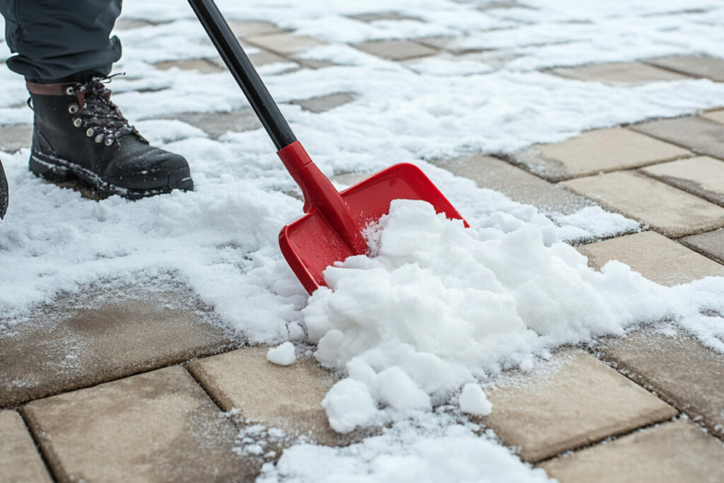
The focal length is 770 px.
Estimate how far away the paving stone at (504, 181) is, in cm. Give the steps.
Endpoints: (455, 159), (580, 209)
Real size ≈ 32.6 cm
Size in pixels = √((580 - 455)² + (209 - 159)²) = 135 px
Distance = focal length × real size / size in pixels = 770 × 32.6 / 135 = 185.9 cm
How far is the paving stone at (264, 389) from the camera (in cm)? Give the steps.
Endpoints: (198, 382), (358, 432)
Real size ≈ 23.4 cm
Size in pixels = √((358 - 198)² + (432 - 382)²) = 168 px
Distance = focal length × real size / size in pixels = 770 × 23.4 / 168 = 107.2 cm
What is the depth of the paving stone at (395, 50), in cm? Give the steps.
Endpoints: (360, 50), (436, 50)
Real size ≈ 32.0 cm
Size in pixels = 436 - 360 = 76 px
Distance = focal length × real size / size in pixels = 770 × 32.0 / 76 = 324.2 cm
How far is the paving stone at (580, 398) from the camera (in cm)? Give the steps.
Endpoints: (483, 420), (676, 412)
Real size ≈ 26.0 cm
Size in pixels = √((676 - 483)² + (420 - 412)²) = 193 px
Distance = focal length × real size / size in pixels = 770 × 26.0 / 193 = 103.7 cm
